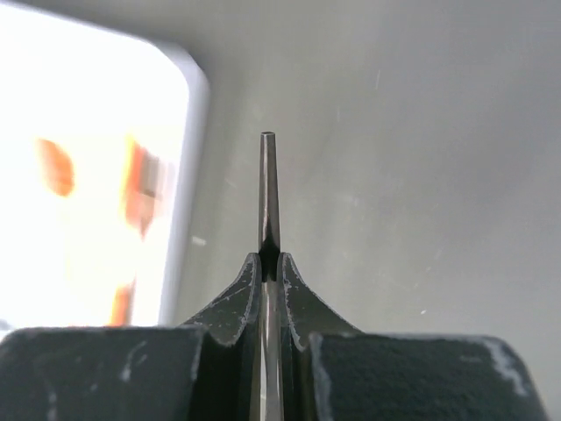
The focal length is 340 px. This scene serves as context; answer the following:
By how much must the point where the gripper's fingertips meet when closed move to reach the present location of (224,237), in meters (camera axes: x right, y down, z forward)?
(-0.038, -0.002, 0.111)

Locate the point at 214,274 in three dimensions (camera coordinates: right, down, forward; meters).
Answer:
(-0.052, 0.048, 0.273)

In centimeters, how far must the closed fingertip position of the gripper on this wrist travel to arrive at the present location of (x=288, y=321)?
7.1

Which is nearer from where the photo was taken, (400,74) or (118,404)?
(118,404)

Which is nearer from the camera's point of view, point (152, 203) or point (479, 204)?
point (479, 204)

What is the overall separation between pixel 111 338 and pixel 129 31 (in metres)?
0.24

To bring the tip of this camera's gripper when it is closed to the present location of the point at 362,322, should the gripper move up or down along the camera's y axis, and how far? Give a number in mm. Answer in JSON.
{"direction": "down", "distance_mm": 65}

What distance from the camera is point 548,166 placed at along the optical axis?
0.688 feet

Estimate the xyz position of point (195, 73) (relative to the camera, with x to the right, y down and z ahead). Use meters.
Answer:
(-0.054, -0.090, 0.219)

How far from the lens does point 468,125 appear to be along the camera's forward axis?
0.683ft

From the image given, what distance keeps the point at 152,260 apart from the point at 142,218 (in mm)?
36

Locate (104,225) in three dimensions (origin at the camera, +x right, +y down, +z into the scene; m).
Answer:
(-0.138, 0.010, 0.268)

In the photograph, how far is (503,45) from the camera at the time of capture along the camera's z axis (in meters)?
0.19

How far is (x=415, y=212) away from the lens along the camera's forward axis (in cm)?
23.3

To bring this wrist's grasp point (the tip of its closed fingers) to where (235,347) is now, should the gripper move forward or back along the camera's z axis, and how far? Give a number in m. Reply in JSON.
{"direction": "back", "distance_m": 0.107}

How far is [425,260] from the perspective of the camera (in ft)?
0.80

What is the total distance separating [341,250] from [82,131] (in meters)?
0.20

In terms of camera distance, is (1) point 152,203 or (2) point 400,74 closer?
(2) point 400,74

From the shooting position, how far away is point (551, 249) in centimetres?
22.8

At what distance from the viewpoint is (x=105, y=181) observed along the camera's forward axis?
25.4cm

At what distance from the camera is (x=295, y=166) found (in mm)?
233

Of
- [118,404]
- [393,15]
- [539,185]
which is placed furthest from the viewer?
[539,185]

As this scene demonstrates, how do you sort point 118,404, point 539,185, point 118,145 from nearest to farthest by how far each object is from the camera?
point 118,404
point 539,185
point 118,145

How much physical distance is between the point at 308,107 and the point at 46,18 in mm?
178

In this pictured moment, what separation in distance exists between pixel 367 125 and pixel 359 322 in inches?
5.94

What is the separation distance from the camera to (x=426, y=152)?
0.22 meters

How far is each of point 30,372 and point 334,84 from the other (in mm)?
210
